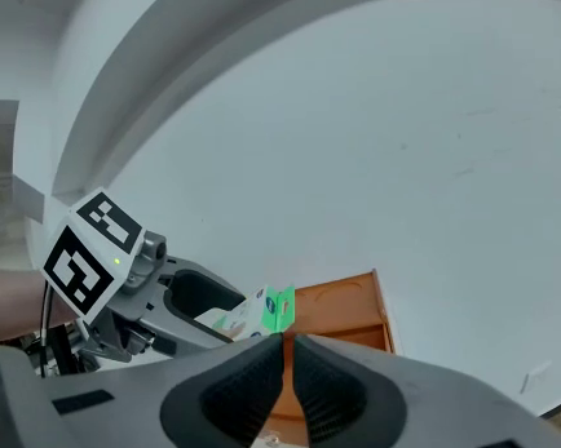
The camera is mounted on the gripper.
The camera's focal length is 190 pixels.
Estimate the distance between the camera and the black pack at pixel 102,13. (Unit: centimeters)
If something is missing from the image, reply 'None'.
None
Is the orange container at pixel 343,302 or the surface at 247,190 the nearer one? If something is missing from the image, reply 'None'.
The orange container at pixel 343,302
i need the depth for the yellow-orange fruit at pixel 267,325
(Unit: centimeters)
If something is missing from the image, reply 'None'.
None
